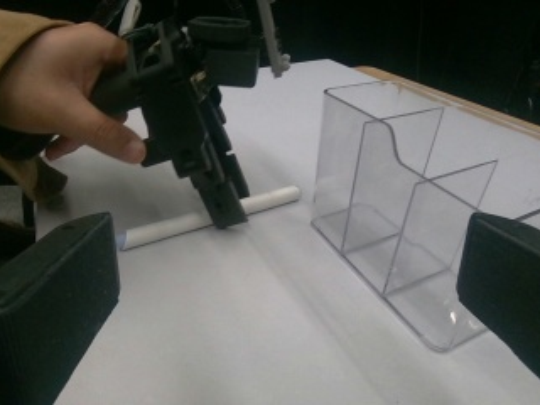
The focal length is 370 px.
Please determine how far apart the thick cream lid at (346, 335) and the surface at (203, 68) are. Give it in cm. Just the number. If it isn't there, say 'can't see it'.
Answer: can't see it
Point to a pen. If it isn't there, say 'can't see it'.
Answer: (169, 226)
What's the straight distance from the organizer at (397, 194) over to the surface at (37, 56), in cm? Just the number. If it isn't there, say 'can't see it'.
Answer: 21.1
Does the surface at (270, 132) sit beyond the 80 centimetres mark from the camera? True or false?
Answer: false
